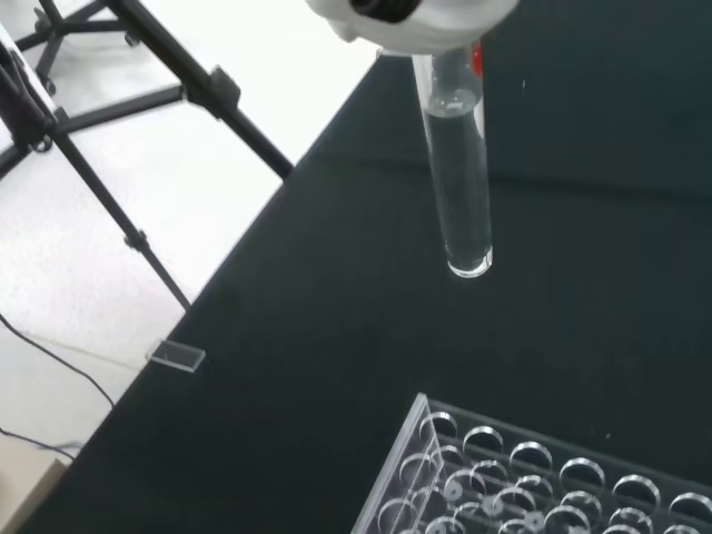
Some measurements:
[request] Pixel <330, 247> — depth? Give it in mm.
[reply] About 575 millimeters from the camera.
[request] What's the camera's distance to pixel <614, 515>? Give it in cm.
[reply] Its depth is about 37.0 centimeters.
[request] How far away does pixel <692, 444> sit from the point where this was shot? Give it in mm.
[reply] Looks like 395 millimeters.
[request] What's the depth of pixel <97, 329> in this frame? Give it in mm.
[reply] Pixel <97, 329> sits about 1520 millimeters away.
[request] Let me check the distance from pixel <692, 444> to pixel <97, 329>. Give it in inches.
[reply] About 53.7 inches.
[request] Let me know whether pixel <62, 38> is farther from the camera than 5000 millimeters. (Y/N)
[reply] N
